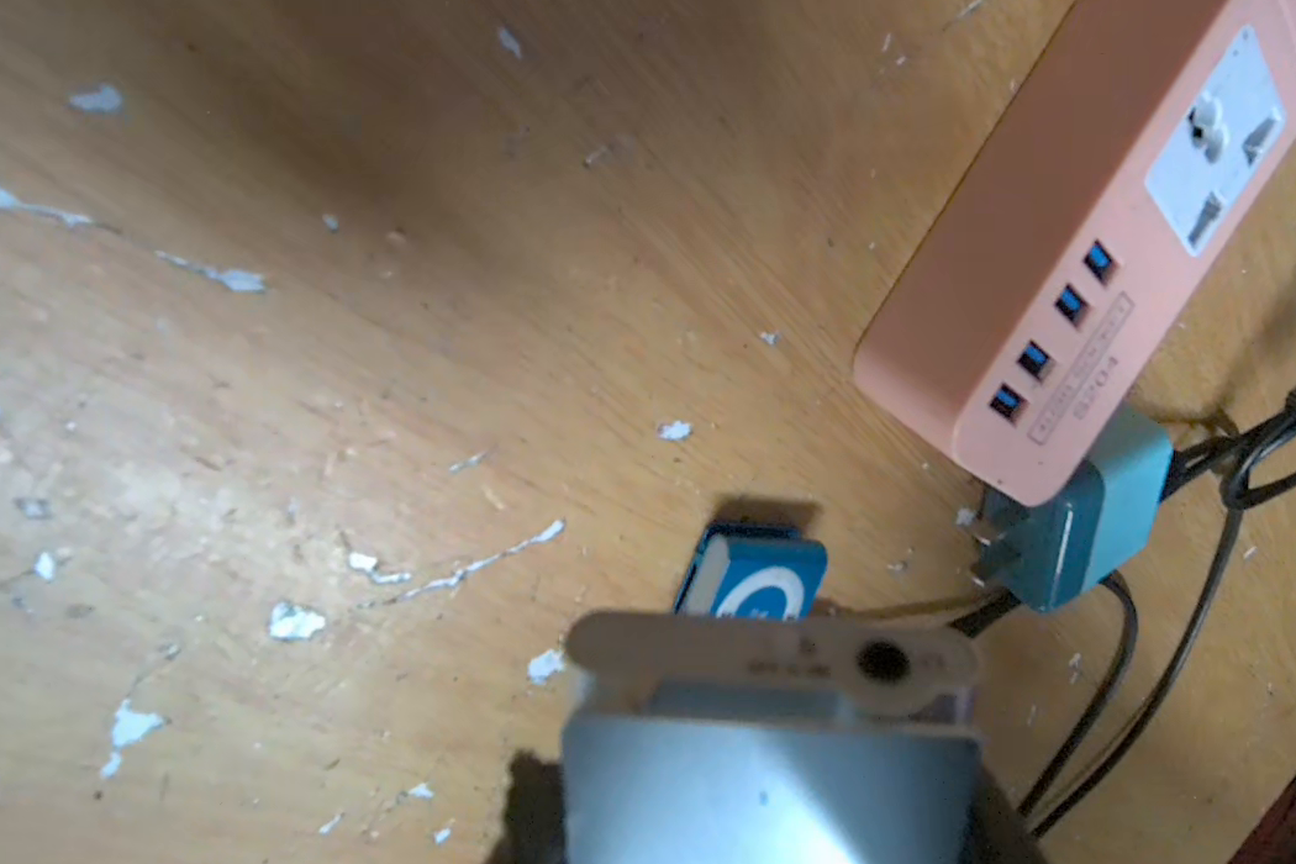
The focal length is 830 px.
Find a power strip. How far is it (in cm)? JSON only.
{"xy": [1174, 88], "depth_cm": 15.2}
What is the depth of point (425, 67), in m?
0.11
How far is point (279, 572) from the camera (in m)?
0.13
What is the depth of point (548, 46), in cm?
12.0
